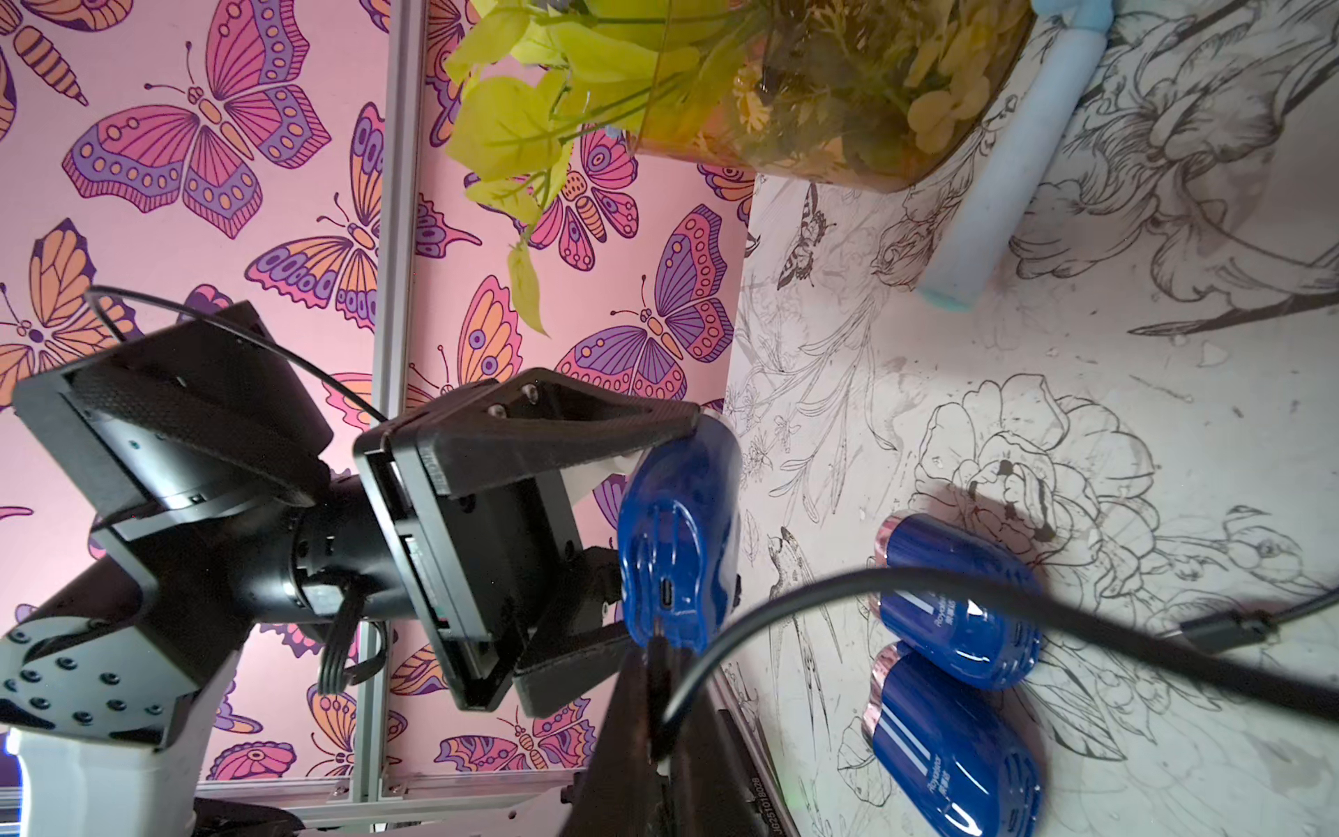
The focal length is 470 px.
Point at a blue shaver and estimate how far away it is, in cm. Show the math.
Pixel: (959, 762)
Edge pixels: (902, 789), (993, 711)
Span in pixels = sqrt((993 - 902)^2 + (789 - 711)^2) = 120 px
True span: about 5.1 cm
Depth = focal length * true span / span in pixels = 470 * 5.1 / 120 = 20.0 cm
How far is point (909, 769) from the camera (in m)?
0.203
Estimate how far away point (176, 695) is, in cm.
17.7
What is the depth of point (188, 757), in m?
0.211
